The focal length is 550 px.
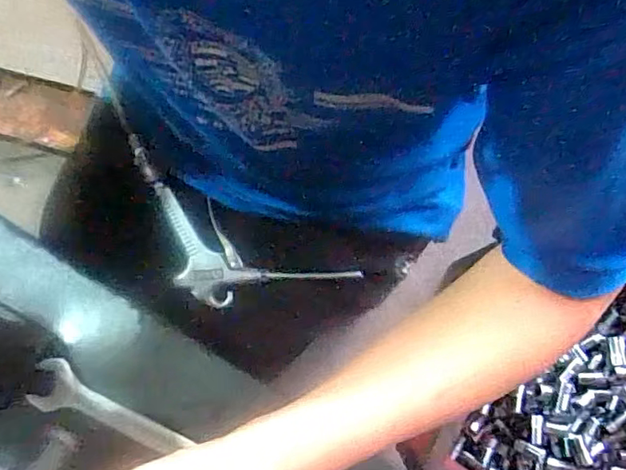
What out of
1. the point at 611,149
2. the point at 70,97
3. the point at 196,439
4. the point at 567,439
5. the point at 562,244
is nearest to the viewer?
the point at 611,149

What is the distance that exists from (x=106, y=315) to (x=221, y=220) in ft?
0.51

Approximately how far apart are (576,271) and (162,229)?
375 mm

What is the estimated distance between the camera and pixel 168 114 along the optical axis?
1.368 feet

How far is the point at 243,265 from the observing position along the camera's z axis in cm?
52.2

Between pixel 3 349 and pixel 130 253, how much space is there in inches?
6.10

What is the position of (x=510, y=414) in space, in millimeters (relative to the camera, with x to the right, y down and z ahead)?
(188, 170, 518)

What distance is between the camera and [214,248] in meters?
0.52

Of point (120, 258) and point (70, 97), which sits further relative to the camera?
point (70, 97)

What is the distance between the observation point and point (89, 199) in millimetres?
543

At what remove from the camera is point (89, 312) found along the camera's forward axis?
40.4 centimetres

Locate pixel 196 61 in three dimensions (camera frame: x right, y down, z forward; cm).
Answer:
(-6.5, -9.6, 30.9)

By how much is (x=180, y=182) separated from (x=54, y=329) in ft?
0.59

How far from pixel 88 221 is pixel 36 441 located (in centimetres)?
22.6

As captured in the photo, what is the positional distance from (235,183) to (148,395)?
0.21 metres

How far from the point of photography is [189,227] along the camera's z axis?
1.709ft

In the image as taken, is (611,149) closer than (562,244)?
Yes

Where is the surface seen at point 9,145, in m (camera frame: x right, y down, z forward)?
(-0.561, -0.165, 1.051)

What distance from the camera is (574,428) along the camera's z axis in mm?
511

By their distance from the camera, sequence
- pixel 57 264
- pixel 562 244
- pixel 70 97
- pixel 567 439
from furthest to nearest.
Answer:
1. pixel 70 97
2. pixel 567 439
3. pixel 57 264
4. pixel 562 244

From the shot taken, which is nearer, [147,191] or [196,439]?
[196,439]

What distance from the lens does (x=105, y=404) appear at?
381 mm

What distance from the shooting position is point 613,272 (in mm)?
271
